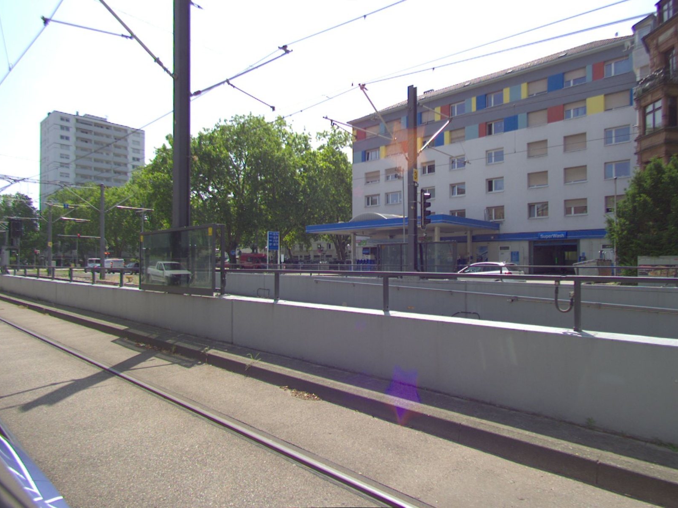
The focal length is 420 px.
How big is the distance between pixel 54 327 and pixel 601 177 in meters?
38.9

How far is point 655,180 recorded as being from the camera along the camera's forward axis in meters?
20.6

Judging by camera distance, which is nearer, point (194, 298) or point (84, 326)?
point (194, 298)

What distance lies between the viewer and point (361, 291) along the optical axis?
1533 centimetres

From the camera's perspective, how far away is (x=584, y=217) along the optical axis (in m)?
35.7

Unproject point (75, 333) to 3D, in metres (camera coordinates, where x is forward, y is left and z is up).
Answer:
(9.10, 5.53, -1.62)

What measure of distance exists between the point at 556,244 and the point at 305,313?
30.5 m

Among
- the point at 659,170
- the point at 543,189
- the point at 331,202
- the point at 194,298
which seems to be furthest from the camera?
the point at 331,202

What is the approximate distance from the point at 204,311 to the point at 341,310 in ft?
28.4

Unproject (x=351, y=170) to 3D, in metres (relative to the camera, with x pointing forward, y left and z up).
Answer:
(63.83, -1.90, 12.24)

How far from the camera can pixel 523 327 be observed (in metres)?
11.2

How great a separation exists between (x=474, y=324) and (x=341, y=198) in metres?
55.6

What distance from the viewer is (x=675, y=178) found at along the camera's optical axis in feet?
65.0

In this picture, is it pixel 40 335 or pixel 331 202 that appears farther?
pixel 331 202

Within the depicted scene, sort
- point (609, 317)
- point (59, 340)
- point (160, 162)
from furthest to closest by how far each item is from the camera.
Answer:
point (160, 162) > point (609, 317) > point (59, 340)

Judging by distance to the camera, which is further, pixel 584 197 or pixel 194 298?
pixel 584 197

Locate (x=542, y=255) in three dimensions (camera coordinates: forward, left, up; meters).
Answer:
(42.68, -20.94, -0.19)

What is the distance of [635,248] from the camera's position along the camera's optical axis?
810 inches

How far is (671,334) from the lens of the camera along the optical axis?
356 inches

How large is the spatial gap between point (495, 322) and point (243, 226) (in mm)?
48872

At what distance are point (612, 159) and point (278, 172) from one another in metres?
40.3

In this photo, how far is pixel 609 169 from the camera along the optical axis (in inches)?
1372

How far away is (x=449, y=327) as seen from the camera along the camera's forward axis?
12.3 metres
